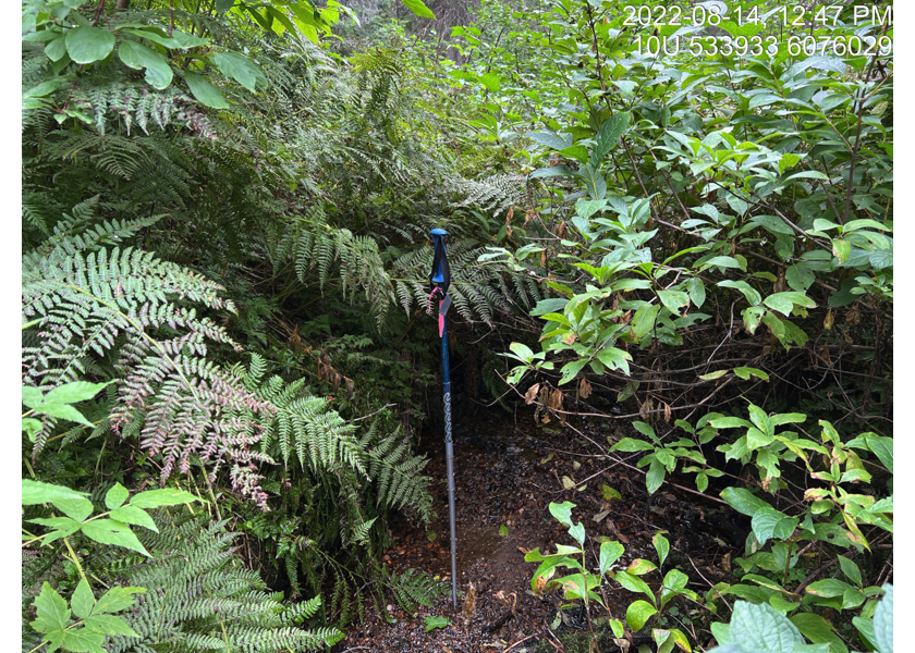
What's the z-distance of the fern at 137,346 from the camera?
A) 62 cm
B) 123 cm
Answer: B)
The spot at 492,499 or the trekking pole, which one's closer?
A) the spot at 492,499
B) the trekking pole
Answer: B)
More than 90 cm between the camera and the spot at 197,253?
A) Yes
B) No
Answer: A)
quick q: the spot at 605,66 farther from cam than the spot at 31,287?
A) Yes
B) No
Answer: A)
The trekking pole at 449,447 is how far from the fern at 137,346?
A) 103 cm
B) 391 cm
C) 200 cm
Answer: A)
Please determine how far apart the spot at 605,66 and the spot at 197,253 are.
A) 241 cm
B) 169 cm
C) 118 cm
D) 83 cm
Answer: C)
